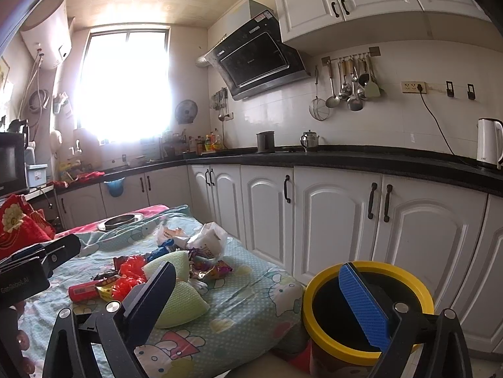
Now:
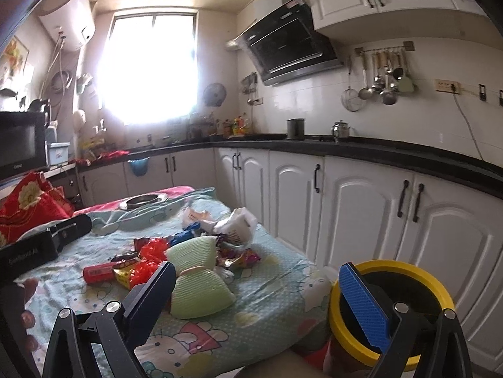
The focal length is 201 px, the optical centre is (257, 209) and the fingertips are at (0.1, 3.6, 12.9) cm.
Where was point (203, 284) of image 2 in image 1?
[178, 294]
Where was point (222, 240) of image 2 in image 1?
[195, 254]
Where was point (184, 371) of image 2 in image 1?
[168, 376]
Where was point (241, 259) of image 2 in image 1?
[213, 270]
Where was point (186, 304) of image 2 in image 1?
[165, 314]
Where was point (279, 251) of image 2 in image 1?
[250, 262]
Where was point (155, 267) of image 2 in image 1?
[135, 281]
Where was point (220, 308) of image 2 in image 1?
[195, 316]
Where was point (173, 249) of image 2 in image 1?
[150, 265]
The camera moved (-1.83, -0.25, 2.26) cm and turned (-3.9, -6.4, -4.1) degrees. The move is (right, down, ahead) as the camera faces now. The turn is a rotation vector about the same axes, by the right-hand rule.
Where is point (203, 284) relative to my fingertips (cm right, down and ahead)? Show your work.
Same point in image 1: (178, 294)
Lens distortion: too large to triangulate
Depth by eye ≈ 23.6 cm
Right of the camera ≈ -6.9 cm
Down from the camera ≈ 9.5 cm
From the fingertips = (right, down, depth) − fingertips = (-6.9, 9.5, 23.6) − (0.1, 3.6, 12.9) = (-7.0, 5.9, 10.7) cm
Is that point where the fingertips would close? no
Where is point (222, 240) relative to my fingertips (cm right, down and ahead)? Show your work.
Same point in image 1: (195, 254)
Lens distortion: small
Without the rotation = (195, 254) rotated by (3.9, 6.4, 4.1) degrees = (217, 235)
Parallax in x = 217 − 222 = -5 px, too small to triangulate
Depth by eye ≈ 36.9 cm
Right of the camera ≈ -6.7 cm
Down from the camera ≈ 5.9 cm
From the fingertips = (right, down, depth) − fingertips = (-6.7, 5.9, 36.9) − (0.1, 3.6, 12.9) = (-6.8, 2.3, 24.0) cm
Is that point where the fingertips would close? no
